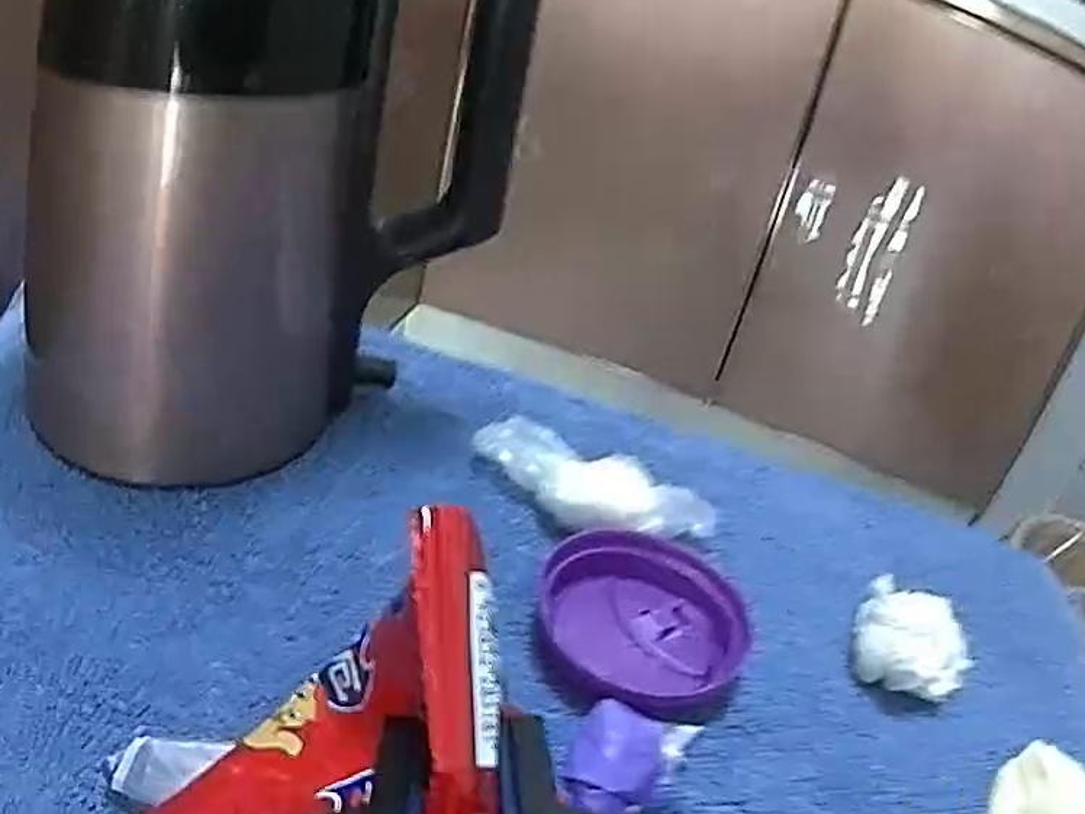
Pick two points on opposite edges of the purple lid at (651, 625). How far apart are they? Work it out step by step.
Real span ~ 8.3 cm
Opposite edges: (540, 582), (742, 661)
Span in pixels = sqrt((742 - 540)**2 + (661 - 582)**2) = 217 px
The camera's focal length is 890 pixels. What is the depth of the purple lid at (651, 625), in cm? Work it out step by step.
Depth = focal length * real span / span in pixels = 890 * 8.3 / 217 = 34.0 cm
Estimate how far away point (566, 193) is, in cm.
113.6
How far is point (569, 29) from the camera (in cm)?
100.3
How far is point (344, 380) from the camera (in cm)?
40.4
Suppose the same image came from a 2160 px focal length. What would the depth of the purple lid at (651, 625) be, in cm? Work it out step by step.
Depth = focal length * real span / span in pixels = 2160 * 8.3 / 217 = 82.6 cm
